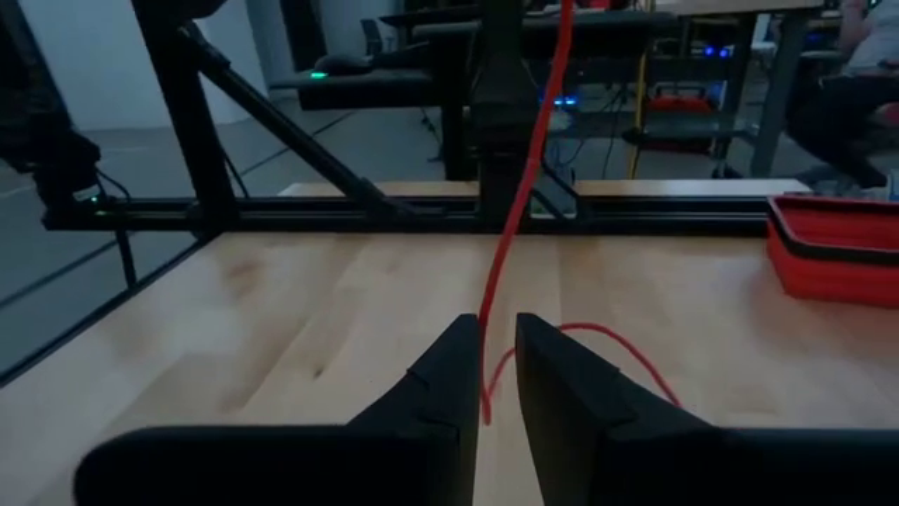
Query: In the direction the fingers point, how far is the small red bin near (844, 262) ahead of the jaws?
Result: 0.222 m.
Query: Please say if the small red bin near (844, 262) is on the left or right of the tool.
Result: Right.
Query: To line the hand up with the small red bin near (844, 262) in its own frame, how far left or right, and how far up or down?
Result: Right: 0.285 m / down: 0.069 m.
